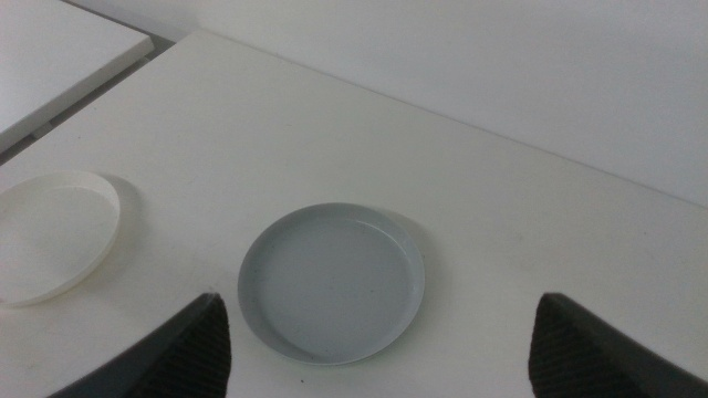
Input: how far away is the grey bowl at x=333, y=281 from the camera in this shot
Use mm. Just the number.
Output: 515
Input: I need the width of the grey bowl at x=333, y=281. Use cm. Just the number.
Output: 18.8
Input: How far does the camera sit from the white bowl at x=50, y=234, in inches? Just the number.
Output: 22.9
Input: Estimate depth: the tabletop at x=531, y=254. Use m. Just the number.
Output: 0.531
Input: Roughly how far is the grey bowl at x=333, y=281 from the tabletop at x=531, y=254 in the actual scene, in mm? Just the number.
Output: 211
